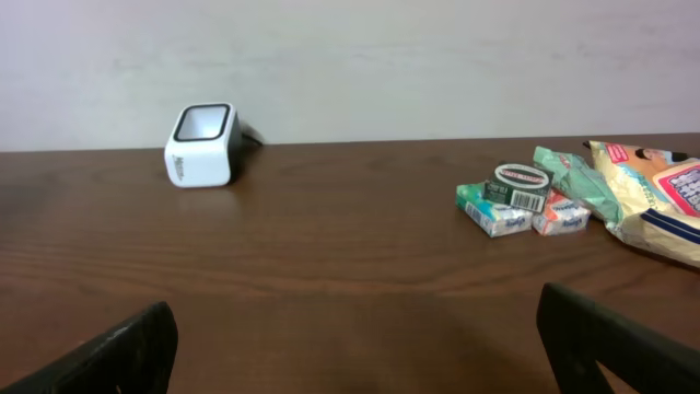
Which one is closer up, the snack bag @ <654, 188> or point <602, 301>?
point <602, 301>
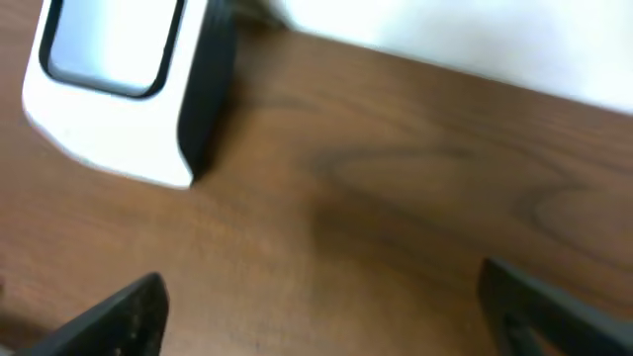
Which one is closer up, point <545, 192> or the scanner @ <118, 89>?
the scanner @ <118, 89>
